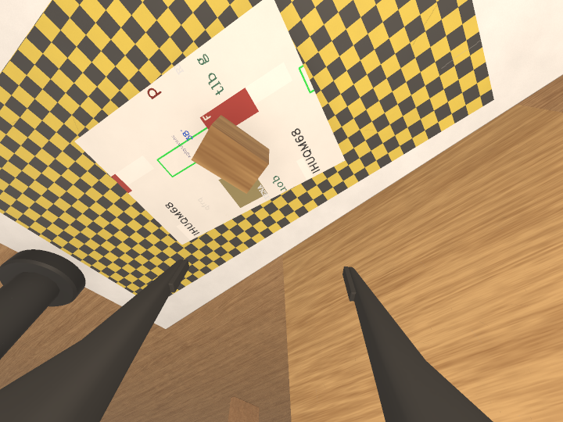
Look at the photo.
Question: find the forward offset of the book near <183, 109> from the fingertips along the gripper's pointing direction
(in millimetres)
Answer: That'd be 157mm.

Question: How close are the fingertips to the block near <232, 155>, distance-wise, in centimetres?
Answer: The block near <232, 155> is 12.9cm away.

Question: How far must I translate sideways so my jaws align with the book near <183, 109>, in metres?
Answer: It comes to 0.089m to the left.

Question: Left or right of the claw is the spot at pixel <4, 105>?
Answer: Left, I think.

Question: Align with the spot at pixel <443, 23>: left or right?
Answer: Right, as far as I can tell.

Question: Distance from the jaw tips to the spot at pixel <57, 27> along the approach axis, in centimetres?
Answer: Estimated 15.4cm.

